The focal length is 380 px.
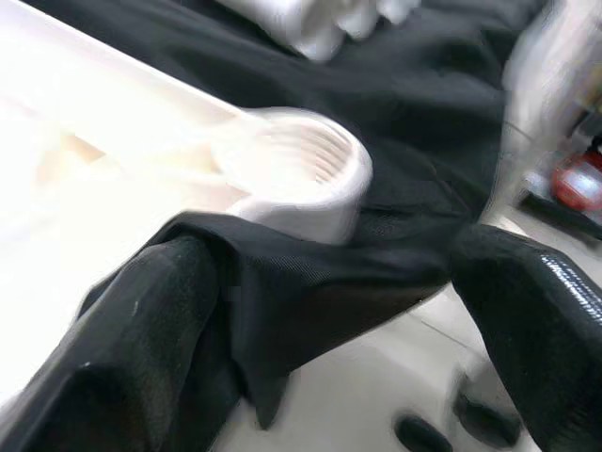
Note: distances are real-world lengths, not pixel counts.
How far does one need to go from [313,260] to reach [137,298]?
0.154ft

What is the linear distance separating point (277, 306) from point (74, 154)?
129mm

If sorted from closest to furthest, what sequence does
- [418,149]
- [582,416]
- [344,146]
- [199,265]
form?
[582,416]
[199,265]
[344,146]
[418,149]

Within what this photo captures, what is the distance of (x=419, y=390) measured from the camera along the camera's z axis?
31.96 inches

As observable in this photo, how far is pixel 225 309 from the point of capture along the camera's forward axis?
0.315 ft

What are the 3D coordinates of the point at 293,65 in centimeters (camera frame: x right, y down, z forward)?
(-0.8, -9.3, 22.2)

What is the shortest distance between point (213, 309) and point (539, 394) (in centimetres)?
7.0

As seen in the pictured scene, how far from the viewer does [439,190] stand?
0.20m

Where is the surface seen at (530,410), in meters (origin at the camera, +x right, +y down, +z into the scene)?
(0.041, 0.034, 0.070)

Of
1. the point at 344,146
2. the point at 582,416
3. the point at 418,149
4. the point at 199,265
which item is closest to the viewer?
the point at 582,416

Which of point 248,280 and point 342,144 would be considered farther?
point 342,144

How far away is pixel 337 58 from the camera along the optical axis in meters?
0.25

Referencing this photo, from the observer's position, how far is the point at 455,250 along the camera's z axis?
97 millimetres

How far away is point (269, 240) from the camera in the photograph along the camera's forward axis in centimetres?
9.4

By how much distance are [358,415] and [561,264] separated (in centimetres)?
84.4

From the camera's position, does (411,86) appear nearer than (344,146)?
No

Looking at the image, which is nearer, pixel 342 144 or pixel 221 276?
pixel 221 276

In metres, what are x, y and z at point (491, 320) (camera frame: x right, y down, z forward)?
(0.040, 0.021, 0.082)

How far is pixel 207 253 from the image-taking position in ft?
0.28

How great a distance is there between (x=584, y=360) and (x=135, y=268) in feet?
0.25

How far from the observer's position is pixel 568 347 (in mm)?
61

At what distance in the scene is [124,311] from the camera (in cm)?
6.0
